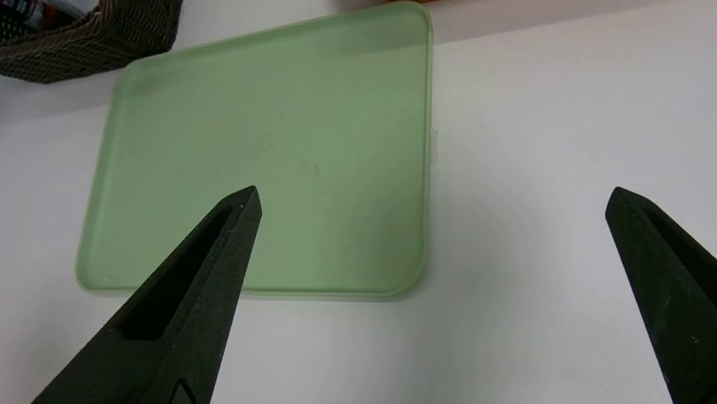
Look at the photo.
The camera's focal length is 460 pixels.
[request] Say the depth of point (x=621, y=360). Give it in cm.
[reply] approx. 27.7 centimeters
[request] Determine whether point (x=699, y=151) or point (x=294, y=306) is closer to the camera.
[reply] point (x=699, y=151)
[request] Tell me the distance from the camera to point (x=324, y=310). Give it in cm.
[reply] approx. 37.4 centimeters
